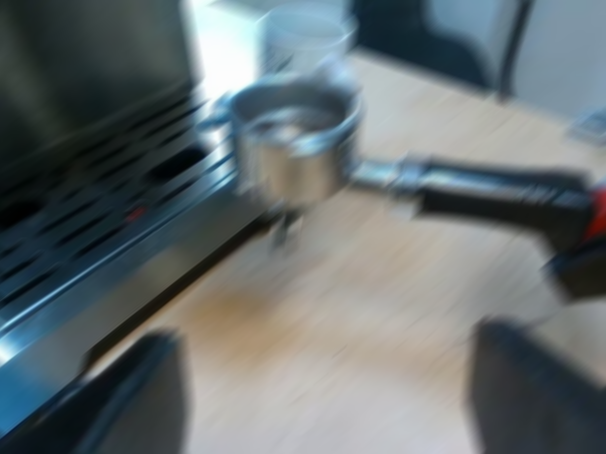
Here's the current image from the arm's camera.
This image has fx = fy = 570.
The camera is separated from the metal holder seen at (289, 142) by twenty-five centimetres.
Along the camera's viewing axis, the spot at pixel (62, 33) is thirty-seven centimetres out.
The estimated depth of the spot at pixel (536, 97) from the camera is one hundred thirty-nine centimetres.
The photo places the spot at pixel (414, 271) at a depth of forty-one centimetres.
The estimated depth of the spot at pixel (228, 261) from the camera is forty-one centimetres.
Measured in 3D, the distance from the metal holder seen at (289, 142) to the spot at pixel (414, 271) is twenty centimetres.
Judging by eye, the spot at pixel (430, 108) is sixty centimetres from the camera.
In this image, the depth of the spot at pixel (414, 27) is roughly one hundred fourteen centimetres.
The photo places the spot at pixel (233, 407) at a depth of thirty-two centimetres.
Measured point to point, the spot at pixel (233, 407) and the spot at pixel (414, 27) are ninety-nine centimetres apart.
